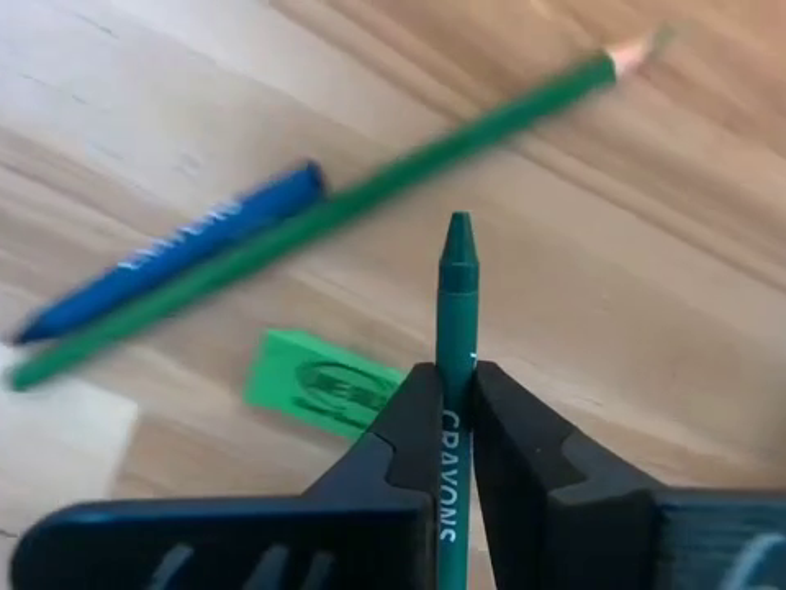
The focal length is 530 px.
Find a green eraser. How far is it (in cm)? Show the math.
Pixel: (313, 379)
Endpoints: (310, 423), (337, 345)
Size in pixels = sqrt((337 - 310)^2 + (423 - 345)^2) = 83 px
Actual size: about 2.1 cm
Depth = focal length * actual size / size in pixels = 530 * 2.1 / 83 = 13.4 cm
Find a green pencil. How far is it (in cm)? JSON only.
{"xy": [605, 68], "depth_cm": 11.4}
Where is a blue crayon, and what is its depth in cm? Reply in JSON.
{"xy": [292, 190], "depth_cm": 12.1}
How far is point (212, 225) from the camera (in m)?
0.125
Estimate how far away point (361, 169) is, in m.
0.124
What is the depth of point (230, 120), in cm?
12.0
